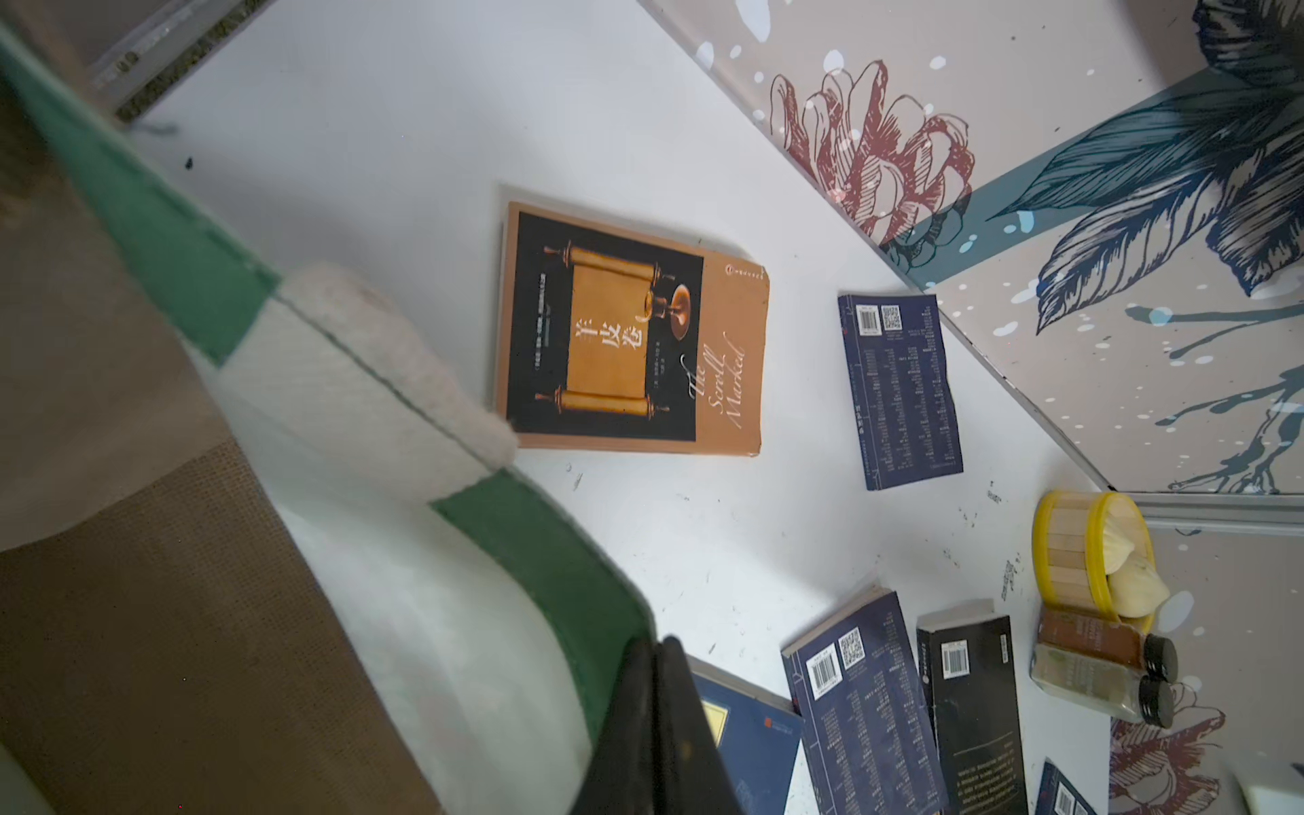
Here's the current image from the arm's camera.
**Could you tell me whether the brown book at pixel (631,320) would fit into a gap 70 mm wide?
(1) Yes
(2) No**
2

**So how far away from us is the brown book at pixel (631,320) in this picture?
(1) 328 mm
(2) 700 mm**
1

